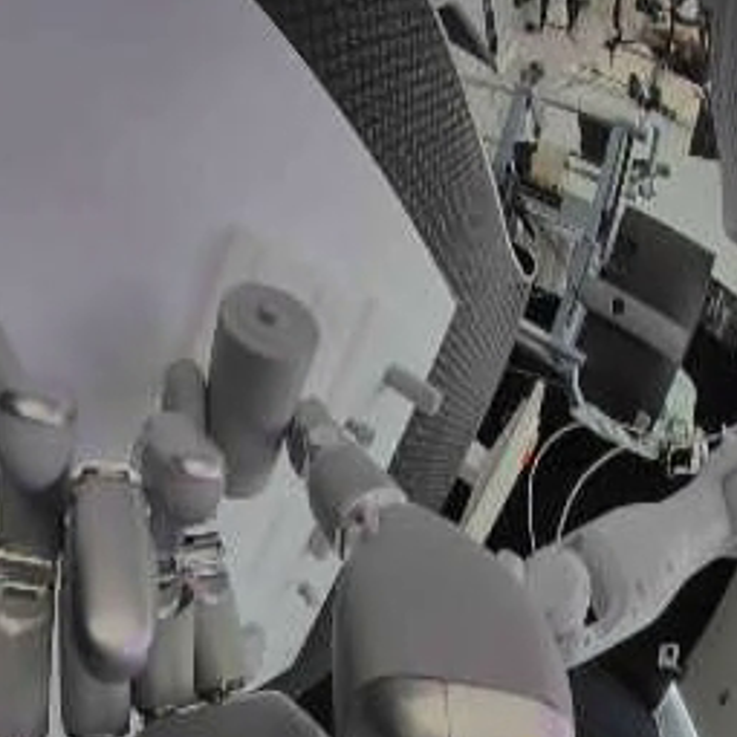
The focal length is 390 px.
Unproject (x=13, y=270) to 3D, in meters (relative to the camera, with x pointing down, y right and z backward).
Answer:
(-0.030, -0.100, -0.082)

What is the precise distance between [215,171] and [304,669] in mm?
483

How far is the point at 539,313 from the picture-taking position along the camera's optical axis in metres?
2.04

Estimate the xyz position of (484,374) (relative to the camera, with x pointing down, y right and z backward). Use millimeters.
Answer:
(3, 175, -596)

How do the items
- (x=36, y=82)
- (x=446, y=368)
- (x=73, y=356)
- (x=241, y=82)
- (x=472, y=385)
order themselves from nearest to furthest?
(x=36, y=82), (x=73, y=356), (x=241, y=82), (x=446, y=368), (x=472, y=385)

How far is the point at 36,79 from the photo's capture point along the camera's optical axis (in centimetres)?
7.4

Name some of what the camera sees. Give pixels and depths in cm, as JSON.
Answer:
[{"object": "pale sheet", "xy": [148, 160], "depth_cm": 11.1}]

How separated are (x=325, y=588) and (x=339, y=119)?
332 mm

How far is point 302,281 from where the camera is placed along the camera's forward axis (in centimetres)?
19.2

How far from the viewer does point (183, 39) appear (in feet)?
0.35

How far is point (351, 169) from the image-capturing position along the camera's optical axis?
0.653ft

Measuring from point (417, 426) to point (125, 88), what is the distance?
0.36 meters

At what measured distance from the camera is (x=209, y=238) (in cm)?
14.0

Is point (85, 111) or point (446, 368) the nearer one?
point (85, 111)

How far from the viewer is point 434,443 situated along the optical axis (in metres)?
0.50

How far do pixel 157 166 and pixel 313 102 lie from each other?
0.08 metres

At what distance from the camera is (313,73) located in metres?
0.16

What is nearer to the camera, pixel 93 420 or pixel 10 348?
pixel 10 348
